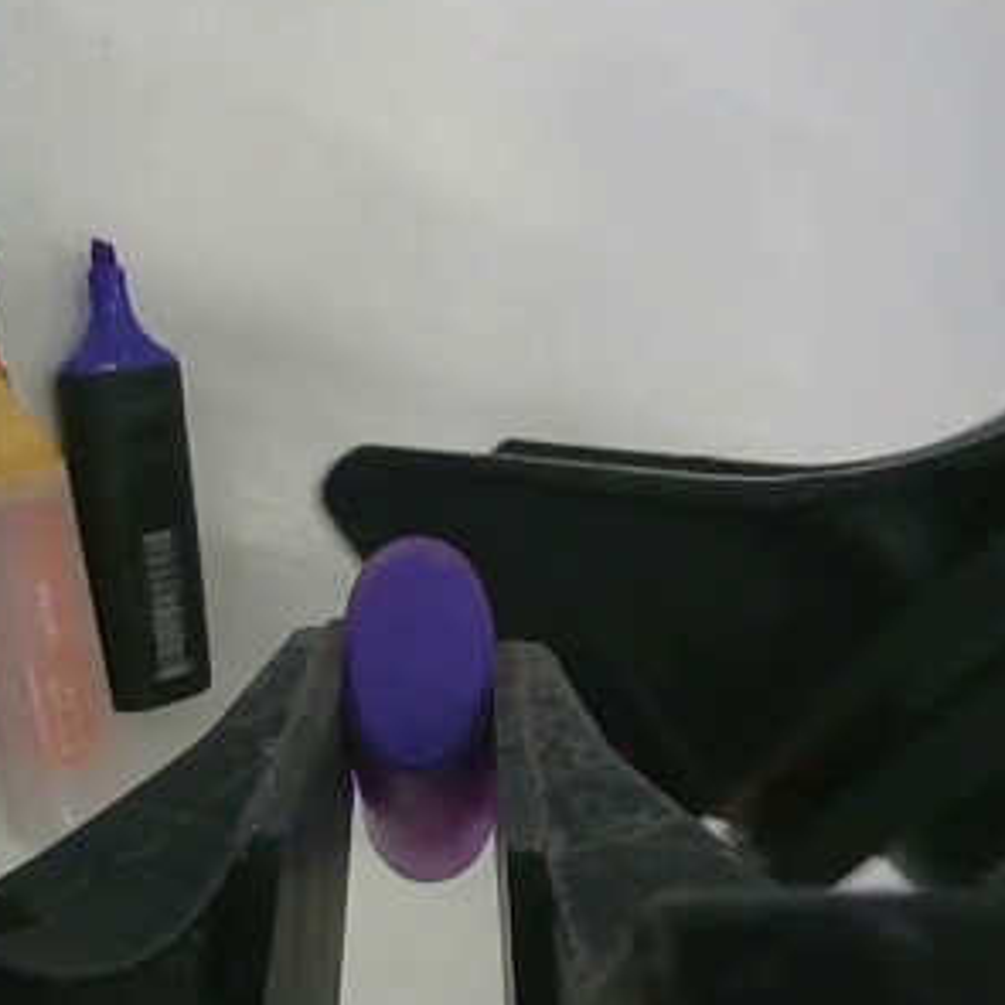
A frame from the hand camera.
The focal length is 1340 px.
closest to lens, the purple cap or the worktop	the purple cap
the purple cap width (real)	1.4 cm
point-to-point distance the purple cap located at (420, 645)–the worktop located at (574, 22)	31.6 cm
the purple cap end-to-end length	3.5 cm
